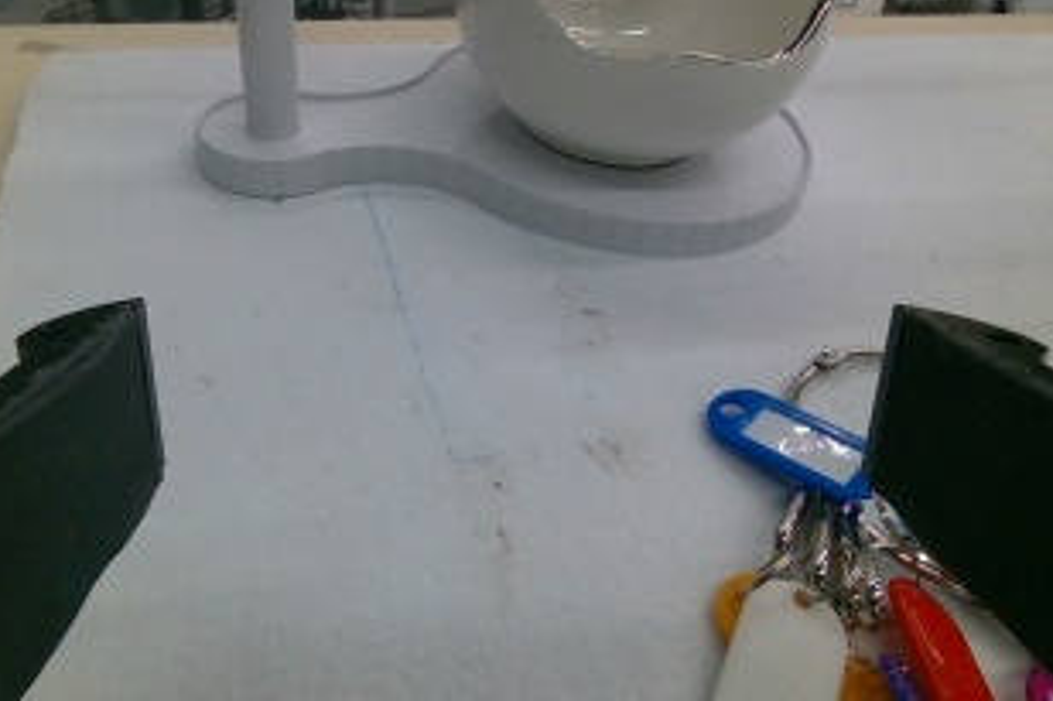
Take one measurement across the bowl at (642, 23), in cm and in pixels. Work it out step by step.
Physical size ≈ 12.1 cm
Edge pixels: (459, 23), (825, 23)
Apparent size = 825 - 459 = 366 px
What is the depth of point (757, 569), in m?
0.177
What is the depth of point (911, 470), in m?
0.085
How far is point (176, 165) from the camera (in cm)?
28.6
